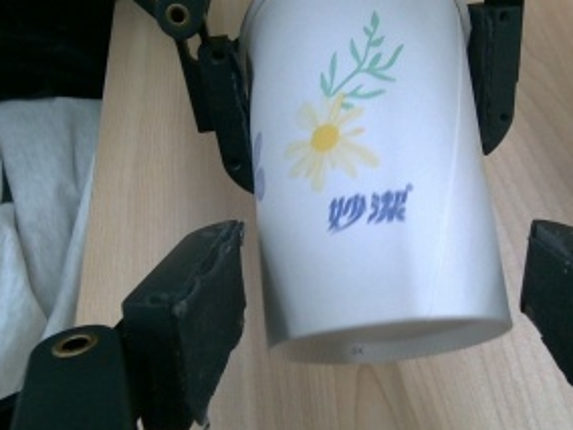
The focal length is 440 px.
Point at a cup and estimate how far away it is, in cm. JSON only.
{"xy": [376, 186], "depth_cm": 8.4}
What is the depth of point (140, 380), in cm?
6.8
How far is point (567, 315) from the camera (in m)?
0.081
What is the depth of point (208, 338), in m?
0.076
